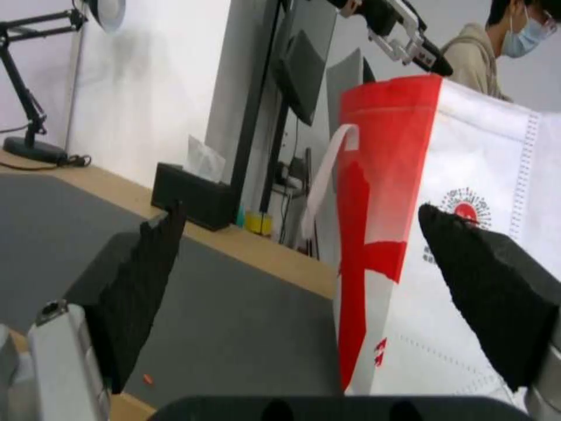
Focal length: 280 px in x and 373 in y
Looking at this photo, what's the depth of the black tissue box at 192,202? around 76.9 centimeters
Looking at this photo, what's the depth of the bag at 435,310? around 25.0 centimeters
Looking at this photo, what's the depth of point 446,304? around 24.9 centimeters
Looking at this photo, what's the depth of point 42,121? around 84.9 centimeters
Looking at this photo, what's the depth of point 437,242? around 11.1 centimeters
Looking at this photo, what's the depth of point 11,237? around 42.2 centimeters
